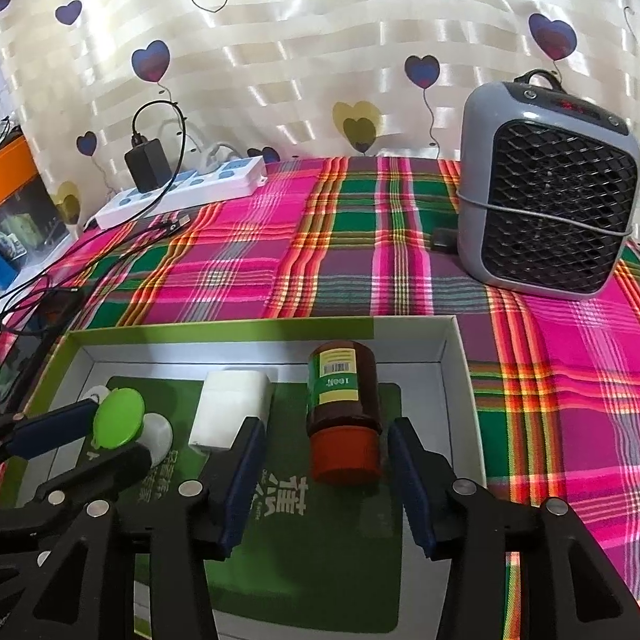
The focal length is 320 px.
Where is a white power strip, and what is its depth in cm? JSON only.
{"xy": [239, 177], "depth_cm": 31.5}
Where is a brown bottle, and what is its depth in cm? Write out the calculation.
Position in the image: (345, 417)
Opposite edges: (307, 412), (380, 412)
Size in pixels = 380 - 307 = 73 px
Real size ≈ 2.8 cm
Distance = focal length · real size / size in pixels = 320 · 2.8 / 73 = 12.3 cm
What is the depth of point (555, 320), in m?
0.168
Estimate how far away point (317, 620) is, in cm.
9.3
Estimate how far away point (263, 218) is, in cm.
28.9
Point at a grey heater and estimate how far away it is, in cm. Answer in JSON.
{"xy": [550, 165], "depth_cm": 11.5}
